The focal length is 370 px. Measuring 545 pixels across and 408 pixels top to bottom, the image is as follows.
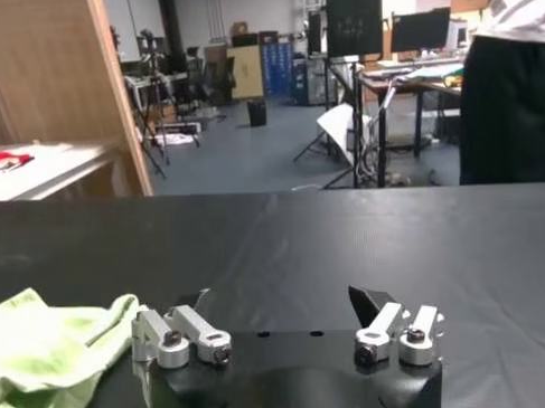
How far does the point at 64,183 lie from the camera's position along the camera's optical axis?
3.302 ft

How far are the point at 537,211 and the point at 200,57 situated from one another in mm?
7051

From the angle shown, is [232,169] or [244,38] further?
[244,38]

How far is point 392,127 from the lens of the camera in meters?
4.06

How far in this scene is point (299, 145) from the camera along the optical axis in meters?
4.13

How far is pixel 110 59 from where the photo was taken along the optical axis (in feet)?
3.34

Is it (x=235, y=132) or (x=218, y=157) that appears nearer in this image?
(x=218, y=157)

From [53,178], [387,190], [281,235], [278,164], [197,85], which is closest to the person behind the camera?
[281,235]

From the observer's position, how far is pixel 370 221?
0.49m

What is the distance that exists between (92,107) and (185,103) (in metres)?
5.18

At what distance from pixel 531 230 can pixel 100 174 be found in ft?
4.07

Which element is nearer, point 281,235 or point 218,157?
point 281,235

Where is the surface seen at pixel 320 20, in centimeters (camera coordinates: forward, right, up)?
(283.5, 36.6, 140.2)

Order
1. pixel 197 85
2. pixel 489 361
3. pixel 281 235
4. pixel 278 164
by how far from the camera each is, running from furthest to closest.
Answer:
pixel 197 85 > pixel 278 164 > pixel 281 235 > pixel 489 361

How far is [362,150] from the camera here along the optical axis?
2.52 m

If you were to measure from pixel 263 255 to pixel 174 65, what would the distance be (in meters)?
7.00

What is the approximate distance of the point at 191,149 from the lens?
14.689ft

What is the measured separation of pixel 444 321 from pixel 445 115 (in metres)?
3.88

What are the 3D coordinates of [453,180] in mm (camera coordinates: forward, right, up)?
(2723, 1327, 172)

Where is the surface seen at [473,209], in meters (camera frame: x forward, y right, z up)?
(0.497, 0.269, -0.007)

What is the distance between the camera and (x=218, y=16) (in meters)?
6.66

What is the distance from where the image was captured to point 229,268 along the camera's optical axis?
0.42m

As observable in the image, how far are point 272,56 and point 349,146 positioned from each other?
433.1 centimetres
